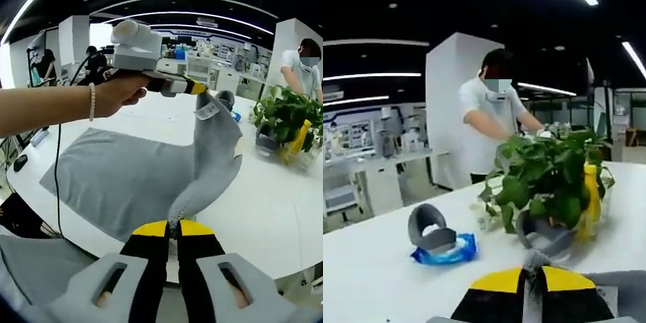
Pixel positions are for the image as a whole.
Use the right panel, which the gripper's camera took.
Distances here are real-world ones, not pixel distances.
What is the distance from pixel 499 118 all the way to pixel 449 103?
6.442 feet

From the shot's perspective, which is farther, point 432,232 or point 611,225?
point 611,225

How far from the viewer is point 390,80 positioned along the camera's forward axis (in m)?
5.31

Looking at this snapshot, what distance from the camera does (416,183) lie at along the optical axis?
415.5 cm

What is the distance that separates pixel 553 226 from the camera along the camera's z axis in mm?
532

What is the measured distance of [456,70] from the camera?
3051 mm

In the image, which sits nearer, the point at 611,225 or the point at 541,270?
the point at 541,270

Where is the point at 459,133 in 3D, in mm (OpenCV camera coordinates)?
(-366, -396, 3073)

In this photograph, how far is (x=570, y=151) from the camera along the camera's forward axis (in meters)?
0.52

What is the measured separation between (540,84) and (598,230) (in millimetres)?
5168

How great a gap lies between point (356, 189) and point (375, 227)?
5.908ft

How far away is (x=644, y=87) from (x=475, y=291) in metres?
7.22

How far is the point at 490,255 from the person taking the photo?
51.9 cm

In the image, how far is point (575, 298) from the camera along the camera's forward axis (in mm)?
67

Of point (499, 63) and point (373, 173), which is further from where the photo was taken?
point (373, 173)

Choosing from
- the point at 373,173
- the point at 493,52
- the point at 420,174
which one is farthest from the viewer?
the point at 420,174

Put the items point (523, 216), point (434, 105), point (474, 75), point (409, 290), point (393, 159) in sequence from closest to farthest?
1. point (409, 290)
2. point (523, 216)
3. point (393, 159)
4. point (474, 75)
5. point (434, 105)

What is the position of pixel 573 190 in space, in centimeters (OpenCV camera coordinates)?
(20.9, 6.9, 47.6)

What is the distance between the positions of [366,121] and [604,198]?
6094 mm

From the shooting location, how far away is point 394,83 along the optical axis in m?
5.45

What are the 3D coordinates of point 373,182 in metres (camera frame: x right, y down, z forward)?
(-1.335, 0.221, 2.295)

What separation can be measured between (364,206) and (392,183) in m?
0.48

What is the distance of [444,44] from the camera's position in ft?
10.70
